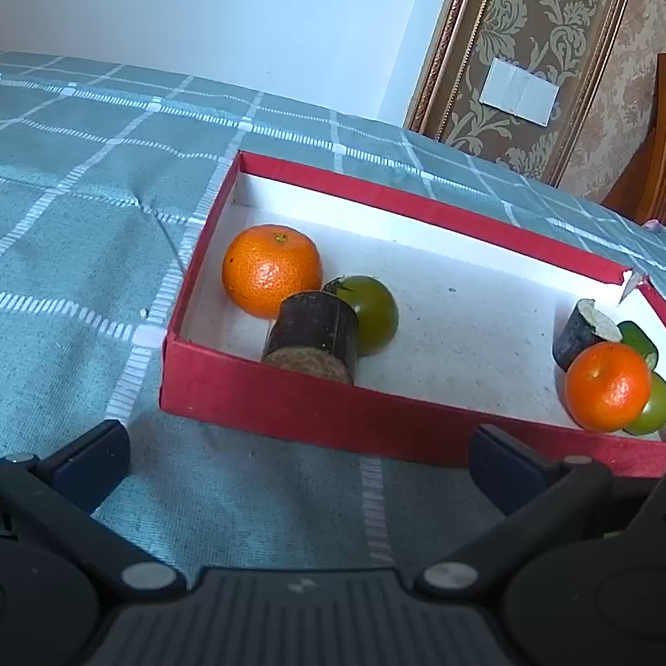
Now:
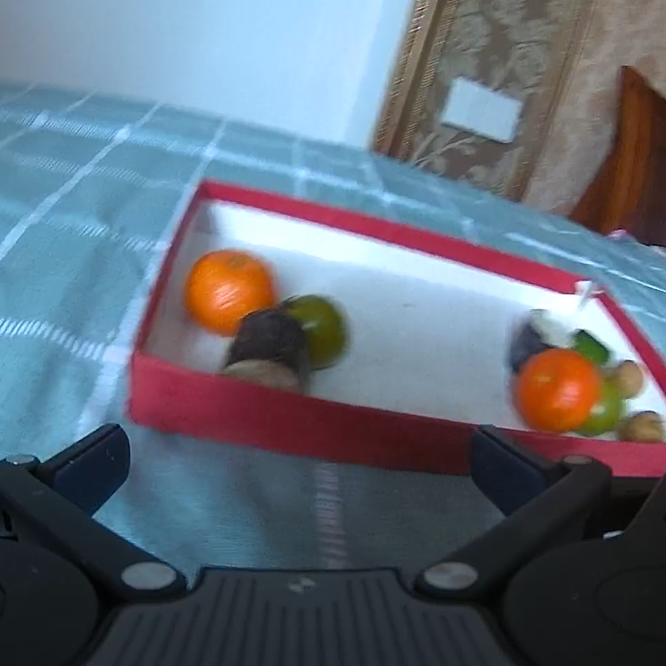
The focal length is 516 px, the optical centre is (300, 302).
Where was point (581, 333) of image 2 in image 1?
[628, 325]
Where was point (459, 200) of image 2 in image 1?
[498, 182]
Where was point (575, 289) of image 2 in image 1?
[621, 279]
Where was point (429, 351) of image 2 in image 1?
[475, 338]
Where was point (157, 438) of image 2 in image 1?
[191, 428]
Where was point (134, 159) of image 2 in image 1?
[166, 130]
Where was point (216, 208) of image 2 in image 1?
[255, 181]
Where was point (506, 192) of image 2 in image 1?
[543, 176]
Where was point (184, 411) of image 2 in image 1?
[222, 400]
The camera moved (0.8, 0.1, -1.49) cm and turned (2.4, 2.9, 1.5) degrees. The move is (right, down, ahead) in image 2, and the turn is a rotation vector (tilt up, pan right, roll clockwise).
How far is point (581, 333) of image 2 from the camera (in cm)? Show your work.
Same point in image 1: (628, 325)
Lens distortion: too large to triangulate
Estimated depth ≈ 29.0 cm
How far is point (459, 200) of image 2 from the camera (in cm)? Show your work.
Same point in image 1: (498, 182)
Lens distortion: too large to triangulate
Estimated depth ≈ 60.3 cm
